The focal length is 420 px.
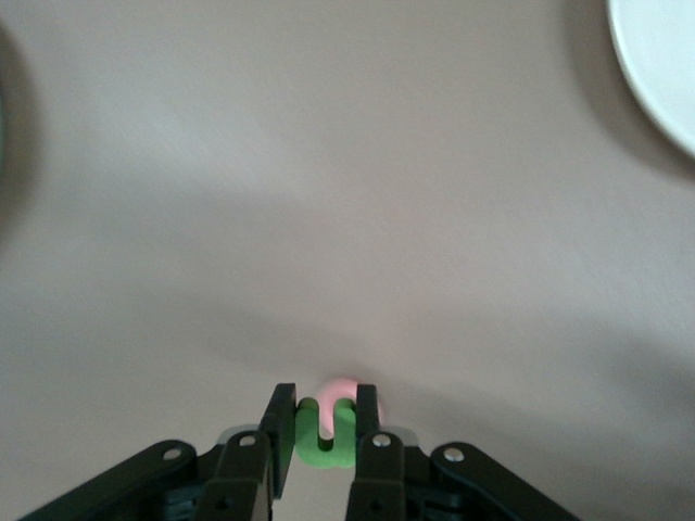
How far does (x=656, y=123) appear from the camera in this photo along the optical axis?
0.711 ft

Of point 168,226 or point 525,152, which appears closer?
point 525,152

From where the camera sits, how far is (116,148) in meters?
0.249

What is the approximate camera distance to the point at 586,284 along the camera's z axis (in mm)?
225

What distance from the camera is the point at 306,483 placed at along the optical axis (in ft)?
0.815

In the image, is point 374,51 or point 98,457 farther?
point 98,457

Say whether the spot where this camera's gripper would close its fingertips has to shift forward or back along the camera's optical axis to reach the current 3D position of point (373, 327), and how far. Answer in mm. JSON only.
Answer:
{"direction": "forward", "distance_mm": 75}

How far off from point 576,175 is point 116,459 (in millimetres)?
318

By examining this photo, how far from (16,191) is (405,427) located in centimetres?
27.5

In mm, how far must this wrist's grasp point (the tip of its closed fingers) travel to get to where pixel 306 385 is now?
83

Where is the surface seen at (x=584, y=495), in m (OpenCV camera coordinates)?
(0.130, 0.128, 0.232)

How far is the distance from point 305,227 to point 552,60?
0.160 meters

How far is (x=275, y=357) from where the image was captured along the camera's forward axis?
0.807 ft

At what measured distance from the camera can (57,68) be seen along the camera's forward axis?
0.820 feet

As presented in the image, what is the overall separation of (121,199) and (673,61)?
0.301 m

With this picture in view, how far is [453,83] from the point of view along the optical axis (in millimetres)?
227

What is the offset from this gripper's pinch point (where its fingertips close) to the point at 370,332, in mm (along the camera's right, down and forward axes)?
(22, -24, 75)

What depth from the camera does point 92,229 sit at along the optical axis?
0.830ft

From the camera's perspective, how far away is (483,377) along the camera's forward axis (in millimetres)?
234

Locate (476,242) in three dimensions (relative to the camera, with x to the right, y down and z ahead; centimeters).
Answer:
(6.9, -1.2, 23.0)

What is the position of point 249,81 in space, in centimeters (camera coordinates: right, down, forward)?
(-5.8, -10.4, 23.9)

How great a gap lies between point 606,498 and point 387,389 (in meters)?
0.135

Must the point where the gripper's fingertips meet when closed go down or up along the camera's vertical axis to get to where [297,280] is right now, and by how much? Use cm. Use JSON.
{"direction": "up", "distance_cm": 5.3}

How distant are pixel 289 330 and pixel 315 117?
12.2cm

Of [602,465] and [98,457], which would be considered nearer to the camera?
[602,465]
